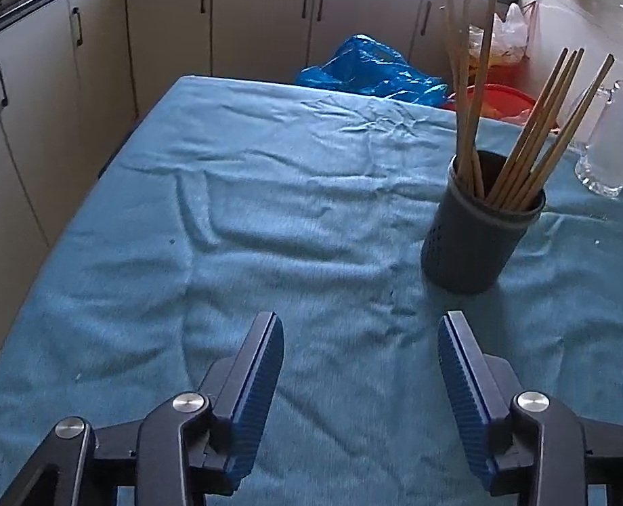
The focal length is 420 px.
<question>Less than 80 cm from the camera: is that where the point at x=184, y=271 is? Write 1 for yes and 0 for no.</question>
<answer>1</answer>
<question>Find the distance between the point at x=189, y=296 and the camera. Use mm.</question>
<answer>I'd say 321 mm.</answer>
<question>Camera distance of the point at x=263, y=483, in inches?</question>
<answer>I'd estimate 9 in.</answer>
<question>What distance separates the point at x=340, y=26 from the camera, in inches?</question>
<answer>Maybe 51 in.</answer>
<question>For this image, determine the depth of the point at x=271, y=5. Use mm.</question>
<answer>Roughly 1254 mm.</answer>
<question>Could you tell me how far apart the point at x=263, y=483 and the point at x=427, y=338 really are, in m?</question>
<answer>0.17 m</answer>
